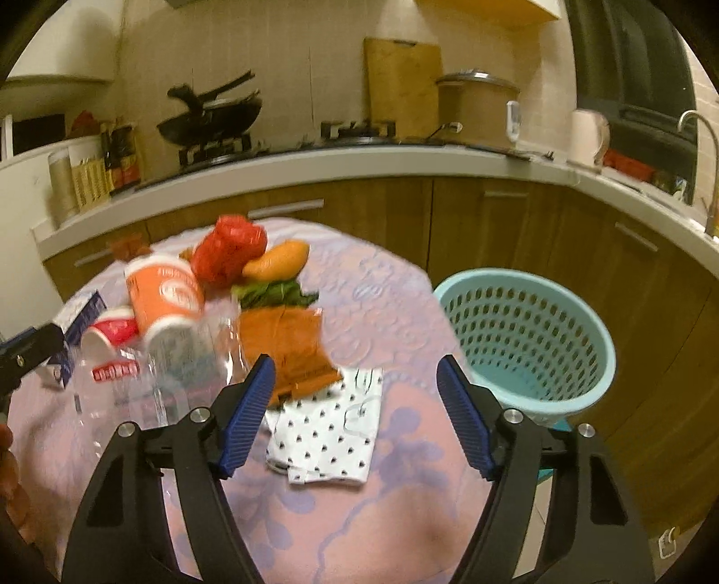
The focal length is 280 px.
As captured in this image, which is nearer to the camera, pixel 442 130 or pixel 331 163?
pixel 331 163

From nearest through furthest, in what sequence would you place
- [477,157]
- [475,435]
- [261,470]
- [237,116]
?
[475,435]
[261,470]
[477,157]
[237,116]

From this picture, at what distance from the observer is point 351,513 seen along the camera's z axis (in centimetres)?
11.3

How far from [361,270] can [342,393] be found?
16.7cm

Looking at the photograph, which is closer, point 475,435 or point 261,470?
point 475,435

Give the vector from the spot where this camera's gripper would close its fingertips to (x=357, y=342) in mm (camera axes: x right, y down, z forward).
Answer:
(-2, 3, 86)

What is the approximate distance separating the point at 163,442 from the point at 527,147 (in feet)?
4.608

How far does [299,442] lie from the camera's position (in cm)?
14.0

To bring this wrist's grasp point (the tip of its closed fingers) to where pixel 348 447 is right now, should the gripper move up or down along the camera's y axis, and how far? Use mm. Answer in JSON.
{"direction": "down", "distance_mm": 51}

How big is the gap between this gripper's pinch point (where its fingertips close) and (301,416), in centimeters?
5.6

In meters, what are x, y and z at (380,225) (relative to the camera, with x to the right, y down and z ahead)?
(0.045, -0.136, 0.553)

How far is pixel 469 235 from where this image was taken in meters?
0.612

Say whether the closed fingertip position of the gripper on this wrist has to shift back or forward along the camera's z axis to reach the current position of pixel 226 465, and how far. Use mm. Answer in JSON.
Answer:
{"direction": "back", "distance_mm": 71}

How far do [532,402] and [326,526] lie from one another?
20.2 cm

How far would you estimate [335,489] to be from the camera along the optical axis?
0.124m

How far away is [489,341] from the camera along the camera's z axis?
45.5 centimetres

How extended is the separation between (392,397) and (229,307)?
18.5 cm

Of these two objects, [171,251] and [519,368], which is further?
[519,368]

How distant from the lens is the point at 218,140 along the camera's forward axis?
1.901ft

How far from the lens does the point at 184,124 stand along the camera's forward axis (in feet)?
1.548

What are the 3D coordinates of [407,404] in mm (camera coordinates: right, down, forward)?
(32, 73, 169)

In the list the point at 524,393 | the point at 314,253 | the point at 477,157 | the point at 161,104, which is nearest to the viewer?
the point at 314,253

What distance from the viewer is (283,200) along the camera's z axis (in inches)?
18.78

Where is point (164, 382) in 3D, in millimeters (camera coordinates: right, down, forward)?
(-129, 60, 144)

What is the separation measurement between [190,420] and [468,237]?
65.6 centimetres

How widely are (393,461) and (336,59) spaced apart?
1.146 metres

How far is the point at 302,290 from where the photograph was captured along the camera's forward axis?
0.898 ft
